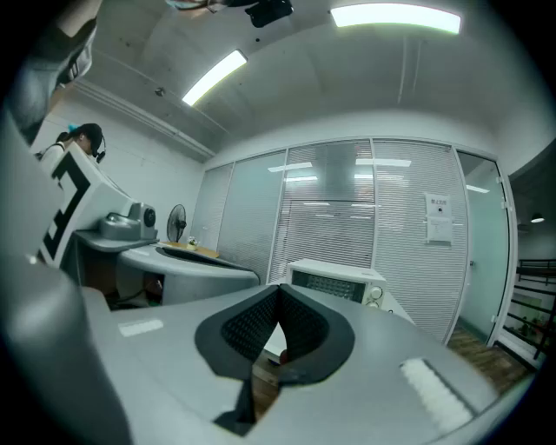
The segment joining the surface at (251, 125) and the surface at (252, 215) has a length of 6 ft.
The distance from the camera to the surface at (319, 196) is 5 ft.
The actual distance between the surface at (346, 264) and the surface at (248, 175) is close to 6 ft.
